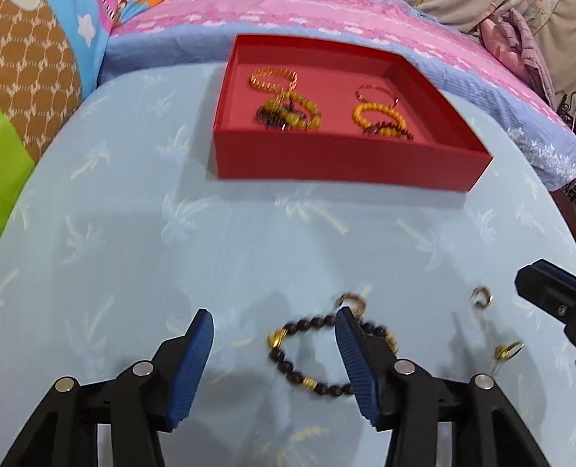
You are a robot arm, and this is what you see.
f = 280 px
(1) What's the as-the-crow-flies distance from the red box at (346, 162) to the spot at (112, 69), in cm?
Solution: around 43.9 cm
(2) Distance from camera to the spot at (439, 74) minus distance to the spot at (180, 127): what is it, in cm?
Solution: around 15.7 cm
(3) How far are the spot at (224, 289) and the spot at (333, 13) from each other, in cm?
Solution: around 67.0 cm
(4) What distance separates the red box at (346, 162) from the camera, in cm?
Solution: around 20.6 cm
